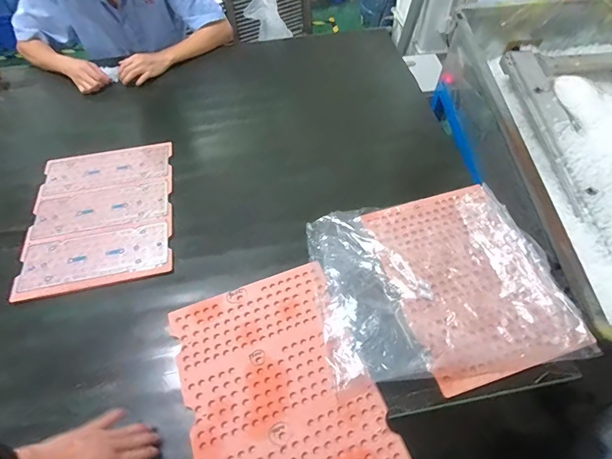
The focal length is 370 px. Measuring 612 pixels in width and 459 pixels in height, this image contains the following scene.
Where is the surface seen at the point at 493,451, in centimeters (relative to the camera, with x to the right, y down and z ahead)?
(53.4, 63.0, 103.6)

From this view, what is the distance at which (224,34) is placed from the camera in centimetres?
115.6

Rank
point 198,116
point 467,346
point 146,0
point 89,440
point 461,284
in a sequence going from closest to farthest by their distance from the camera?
point 89,440, point 467,346, point 461,284, point 198,116, point 146,0

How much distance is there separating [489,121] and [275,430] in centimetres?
91.6

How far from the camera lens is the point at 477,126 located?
104.4 centimetres

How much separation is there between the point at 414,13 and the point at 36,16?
1666mm

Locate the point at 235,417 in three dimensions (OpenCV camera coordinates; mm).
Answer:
(-107, 289, 578)

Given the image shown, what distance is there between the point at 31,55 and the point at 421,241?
1.23 meters

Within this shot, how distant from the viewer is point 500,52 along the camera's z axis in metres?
1.15

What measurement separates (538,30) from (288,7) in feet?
4.97

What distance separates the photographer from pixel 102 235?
2.533ft

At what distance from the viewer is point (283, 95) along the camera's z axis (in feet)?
3.38

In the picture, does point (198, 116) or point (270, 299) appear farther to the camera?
point (198, 116)

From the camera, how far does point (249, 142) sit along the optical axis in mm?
948

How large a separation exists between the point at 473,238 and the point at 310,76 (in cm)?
63.5

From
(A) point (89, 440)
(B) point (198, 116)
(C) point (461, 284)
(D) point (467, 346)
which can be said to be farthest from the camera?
(B) point (198, 116)

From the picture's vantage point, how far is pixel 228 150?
944 millimetres

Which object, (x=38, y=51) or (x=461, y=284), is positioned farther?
(x=38, y=51)

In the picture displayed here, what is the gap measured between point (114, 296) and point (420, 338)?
21.73 inches

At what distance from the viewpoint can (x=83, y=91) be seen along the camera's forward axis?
3.487ft

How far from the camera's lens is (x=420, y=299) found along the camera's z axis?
67.1 centimetres

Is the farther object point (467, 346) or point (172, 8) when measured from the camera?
point (172, 8)

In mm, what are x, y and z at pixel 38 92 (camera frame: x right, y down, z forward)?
(-760, -388, 1095)
